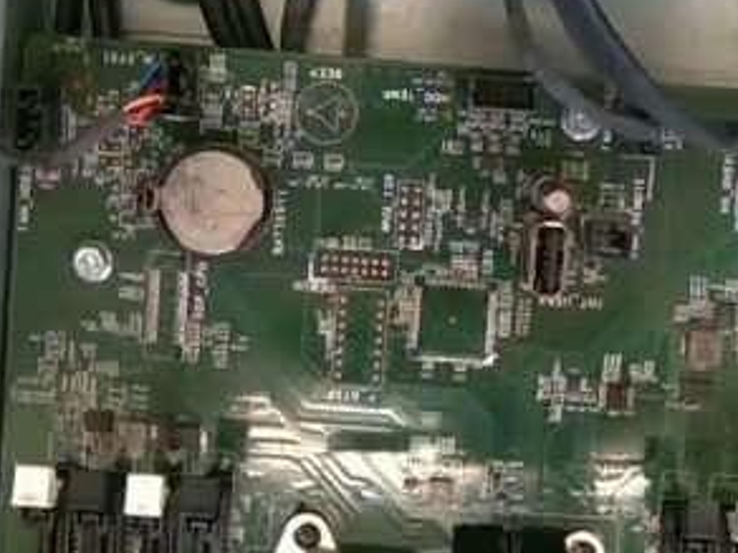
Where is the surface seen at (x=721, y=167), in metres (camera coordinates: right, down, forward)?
(0.071, -0.022, 0.196)

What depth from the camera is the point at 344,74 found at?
0.647ft

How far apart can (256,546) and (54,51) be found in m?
0.107

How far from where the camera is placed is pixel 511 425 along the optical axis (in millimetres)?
205

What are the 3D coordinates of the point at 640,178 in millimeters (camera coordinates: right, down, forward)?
(54, -20, 197)

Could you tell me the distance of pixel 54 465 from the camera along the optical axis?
0.211 meters

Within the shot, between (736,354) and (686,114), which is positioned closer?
(686,114)

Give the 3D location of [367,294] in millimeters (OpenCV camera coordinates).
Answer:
(0, 3, 203)

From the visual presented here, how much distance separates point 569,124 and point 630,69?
4.8 centimetres

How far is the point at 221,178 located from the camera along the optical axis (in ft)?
0.640

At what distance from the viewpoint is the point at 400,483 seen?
20.8cm

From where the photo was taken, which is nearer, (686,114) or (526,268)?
(686,114)

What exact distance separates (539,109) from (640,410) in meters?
0.064

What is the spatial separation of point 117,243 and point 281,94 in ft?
0.145

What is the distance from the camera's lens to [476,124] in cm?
19.7

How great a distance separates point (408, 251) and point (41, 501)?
82 mm

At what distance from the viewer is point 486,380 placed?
0.204m

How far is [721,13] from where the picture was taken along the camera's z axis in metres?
0.203

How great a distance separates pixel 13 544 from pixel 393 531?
0.249ft

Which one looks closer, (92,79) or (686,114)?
(686,114)

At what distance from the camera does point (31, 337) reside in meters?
0.208
